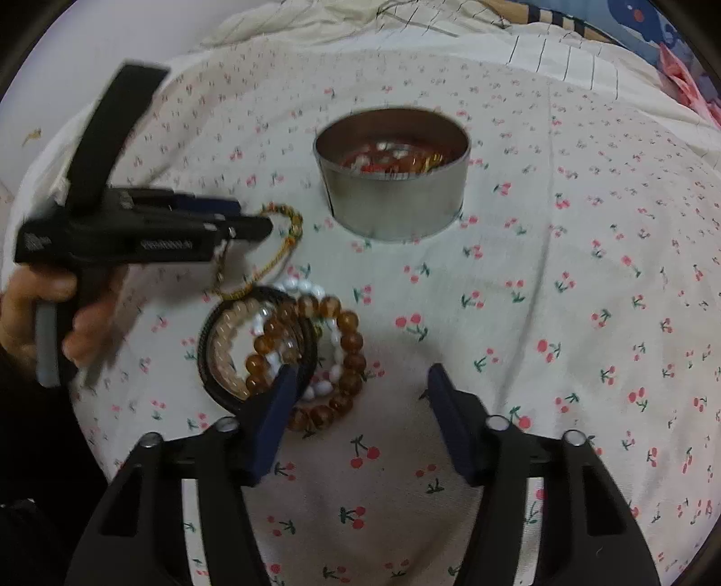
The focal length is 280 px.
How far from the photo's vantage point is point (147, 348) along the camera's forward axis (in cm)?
14.7

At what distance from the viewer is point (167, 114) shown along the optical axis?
0.272m

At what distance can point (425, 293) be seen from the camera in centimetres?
14.8

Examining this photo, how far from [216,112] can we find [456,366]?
1.629 ft

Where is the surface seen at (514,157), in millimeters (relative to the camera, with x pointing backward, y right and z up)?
(-181, 126, 119)

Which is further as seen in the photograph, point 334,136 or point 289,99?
point 289,99

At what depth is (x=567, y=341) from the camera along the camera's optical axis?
116mm

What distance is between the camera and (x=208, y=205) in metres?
0.189

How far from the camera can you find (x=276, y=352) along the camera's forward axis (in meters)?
0.149

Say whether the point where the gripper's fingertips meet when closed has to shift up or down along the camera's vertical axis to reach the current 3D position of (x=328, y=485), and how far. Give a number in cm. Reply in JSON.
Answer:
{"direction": "down", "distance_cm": 4.7}

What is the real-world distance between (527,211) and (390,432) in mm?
158

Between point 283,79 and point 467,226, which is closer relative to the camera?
point 467,226

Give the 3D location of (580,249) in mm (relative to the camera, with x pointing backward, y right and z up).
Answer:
(-130, 135, 33)

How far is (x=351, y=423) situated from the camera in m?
0.125

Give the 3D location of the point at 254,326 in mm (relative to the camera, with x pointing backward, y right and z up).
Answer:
(-157, -64, -15)

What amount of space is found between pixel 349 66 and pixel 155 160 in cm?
33.0

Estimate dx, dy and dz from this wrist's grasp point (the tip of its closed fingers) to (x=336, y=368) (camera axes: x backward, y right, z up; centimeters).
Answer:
(-1.1, -1.4, 0.2)

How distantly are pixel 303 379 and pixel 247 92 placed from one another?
0.507m

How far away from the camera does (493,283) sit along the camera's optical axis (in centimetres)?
13.9

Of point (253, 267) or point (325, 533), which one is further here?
point (253, 267)

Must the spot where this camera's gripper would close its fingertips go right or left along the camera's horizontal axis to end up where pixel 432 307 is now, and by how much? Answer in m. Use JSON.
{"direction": "right", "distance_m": 0.036}

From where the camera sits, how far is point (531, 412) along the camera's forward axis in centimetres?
10.7

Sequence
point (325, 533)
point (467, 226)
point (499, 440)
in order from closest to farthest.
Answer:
point (499, 440), point (325, 533), point (467, 226)

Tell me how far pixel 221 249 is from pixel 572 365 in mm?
244

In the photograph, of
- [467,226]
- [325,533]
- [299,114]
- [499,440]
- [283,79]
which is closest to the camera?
[499,440]

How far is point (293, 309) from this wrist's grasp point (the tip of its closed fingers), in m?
0.055

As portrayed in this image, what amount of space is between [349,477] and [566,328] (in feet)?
0.433
